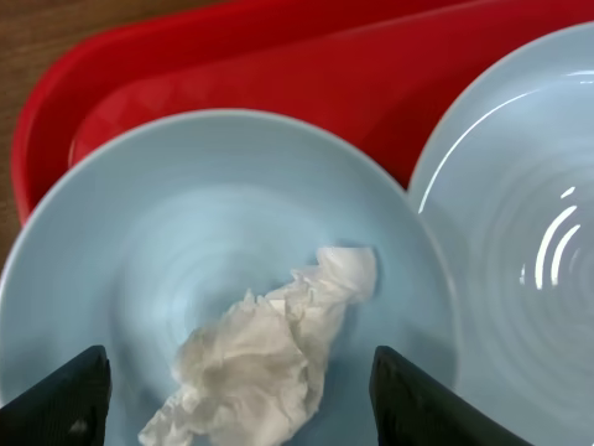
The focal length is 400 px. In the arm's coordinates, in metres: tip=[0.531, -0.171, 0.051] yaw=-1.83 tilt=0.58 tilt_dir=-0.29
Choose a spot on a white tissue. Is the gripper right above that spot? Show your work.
White tissue: at (253, 358)
Going straight down, the gripper lands at: (239, 345)
Gap right in the image ≈ 0.004 m
Gap up in the image ≈ -0.003 m
Image right, in the arm's axes = (cos(yaw), sin(yaw)) = (cos(-1.83), sin(-1.83)) = (-0.256, -0.967)
Image up, in the arm's axes = (-sin(yaw), cos(yaw)) = (0.967, -0.256)
Move = gap right × image right + gap up × image up = 0.004 × (-0.256, -0.967) + (-0.003) × (0.967, -0.256) = (-0.004, -0.003) m
New position = tip + move = (0.531, -0.171) + (-0.004, -0.003) = (0.527, -0.174) m
Distance to move = √((-0.004)² + (-0.003)²) = 0.005 m
Lined up (within 0.02 m)? 0.005 < 0.02, so yes
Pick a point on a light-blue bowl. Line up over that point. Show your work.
Light-blue bowl: at (201, 206)
Going straight down, the gripper lands at: (239, 345)
Gap right in the image ≈ -0.015 m
Gap up in the image ≈ 0.047 m
Image right, in the arm's axes = (cos(yaw), sin(yaw)) = (cos(-1.83), sin(-1.83)) = (-0.256, -0.967)
Image up, in the arm's axes = (-sin(yaw), cos(yaw)) = (0.967, -0.256)
Move = gap right × image right + gap up × image up = -0.015 × (-0.256, -0.967) + 0.047 × (0.967, -0.256) = (0.049, 0.002) m
New position = tip + move = (0.531, -0.171) + (0.049, 0.002) = (0.580, -0.169) m
Distance to move = √(0.049² + 0.002²) = 0.049 m
Lined up to begin with (within 0.02 m)? 0.049 ≥ 0.02, so no
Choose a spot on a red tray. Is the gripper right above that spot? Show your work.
Red tray: at (369, 81)
Going straight down, the gripper lands at: (239, 345)
Gap right in the image ≈ 0.052 m
Gap up in the image ≈ 0.102 m
Image right, in the arm's axes = (cos(yaw), sin(yaw)) = (cos(-1.83), sin(-1.83)) = (-0.256, -0.967)
Image up, in the arm's axes = (-sin(yaw), cos(yaw)) = (0.967, -0.256)
Move = gap right × image right + gap up × image up = 0.052 × (-0.256, -0.967) + 0.102 × (0.967, -0.256) = (0.085, -0.076) m
New position = tip + move = (0.531, -0.171) + (0.085, -0.076) = (0.616, -0.247) m
Distance to move = √(0.085² + (-0.076)²) = 0.114 m
Lined up (within 0.02 m)? 0.114 ≥ 0.02, so no
